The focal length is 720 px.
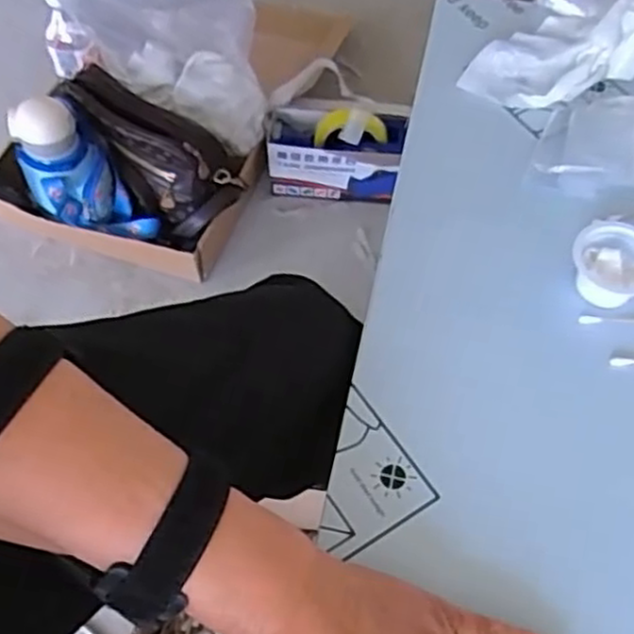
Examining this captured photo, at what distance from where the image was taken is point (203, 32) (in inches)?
36.58

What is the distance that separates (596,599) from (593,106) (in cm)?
34.4

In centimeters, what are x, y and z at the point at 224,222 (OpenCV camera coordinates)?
(-13.5, -13.8, 109.1)

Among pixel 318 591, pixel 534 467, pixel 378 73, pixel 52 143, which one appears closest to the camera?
pixel 318 591

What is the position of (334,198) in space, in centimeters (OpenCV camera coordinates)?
(2.8, -17.4, 109.5)

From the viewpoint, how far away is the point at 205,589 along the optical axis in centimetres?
29.0

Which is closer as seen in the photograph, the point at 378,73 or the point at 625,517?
the point at 625,517

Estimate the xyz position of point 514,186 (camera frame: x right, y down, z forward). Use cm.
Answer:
(13.5, -8.8, 49.2)

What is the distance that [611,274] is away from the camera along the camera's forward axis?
43.3 cm

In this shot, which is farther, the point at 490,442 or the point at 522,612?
the point at 490,442

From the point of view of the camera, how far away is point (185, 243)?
3.224 ft

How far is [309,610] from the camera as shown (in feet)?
0.983

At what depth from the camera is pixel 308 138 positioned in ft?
3.417

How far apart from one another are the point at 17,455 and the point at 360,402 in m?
0.198

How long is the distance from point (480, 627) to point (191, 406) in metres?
0.189

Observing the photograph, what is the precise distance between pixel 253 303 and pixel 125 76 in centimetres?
70.4

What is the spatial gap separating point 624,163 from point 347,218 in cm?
64.3

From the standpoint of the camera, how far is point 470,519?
0.374 m

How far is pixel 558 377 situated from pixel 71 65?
35.00 inches

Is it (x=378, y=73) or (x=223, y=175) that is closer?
(x=223, y=175)

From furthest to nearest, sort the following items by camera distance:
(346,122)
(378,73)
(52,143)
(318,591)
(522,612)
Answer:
(378,73), (346,122), (52,143), (522,612), (318,591)

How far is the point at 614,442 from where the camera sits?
15.69 inches

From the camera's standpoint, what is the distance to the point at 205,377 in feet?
1.341
